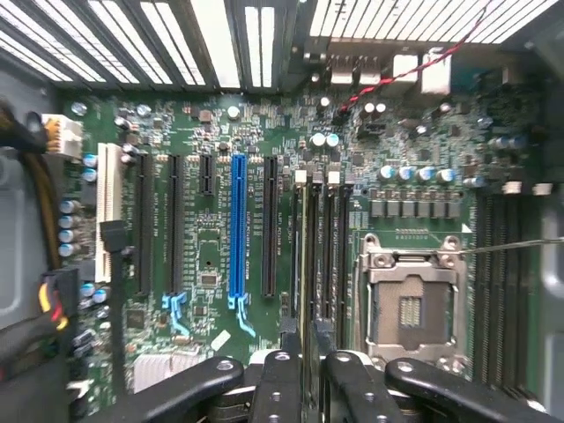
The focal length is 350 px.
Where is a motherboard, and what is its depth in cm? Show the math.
Pixel: (269, 211)
Edge pixels: (60, 252), (467, 248)
Apparent size = sqrt((467 - 60)^2 + (252 - 248)^2) = 407 px
True size ≈ 26.8 cm
Distance = focal length * true size / apparent size = 350 * 26.8 / 407 = 23.0 cm
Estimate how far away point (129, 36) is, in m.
0.158
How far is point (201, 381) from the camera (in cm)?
9.0
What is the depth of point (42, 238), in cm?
21.7
